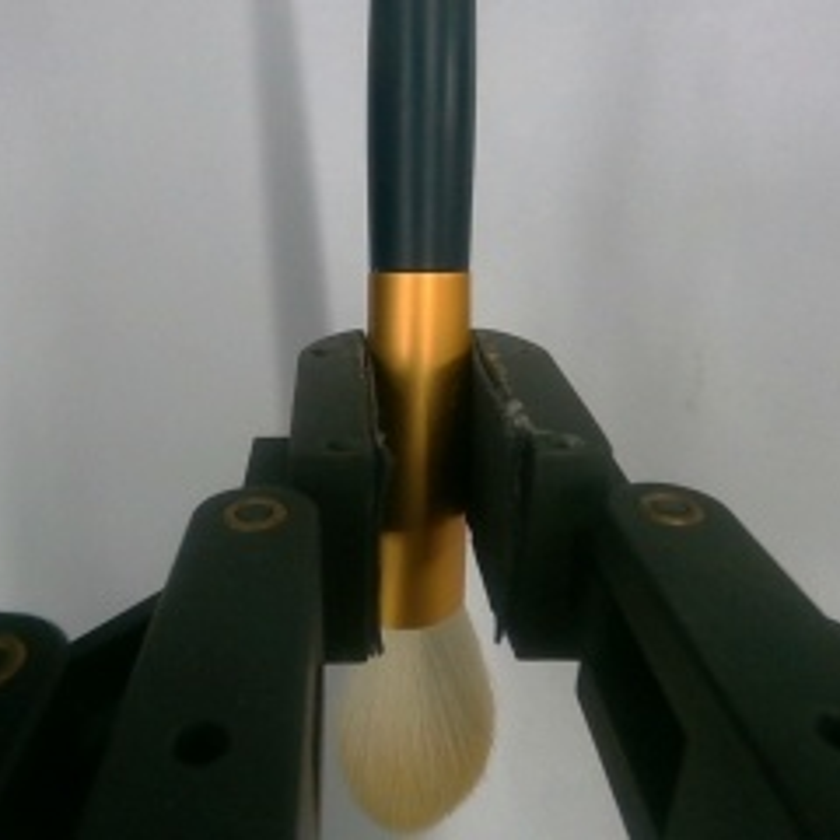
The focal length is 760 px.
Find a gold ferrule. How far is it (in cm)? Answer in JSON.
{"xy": [418, 299], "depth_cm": 8.5}
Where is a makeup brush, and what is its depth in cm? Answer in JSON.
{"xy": [418, 701], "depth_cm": 9.6}
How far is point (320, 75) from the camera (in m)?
0.180
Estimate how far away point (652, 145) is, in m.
0.174
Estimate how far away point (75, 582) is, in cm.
16.6
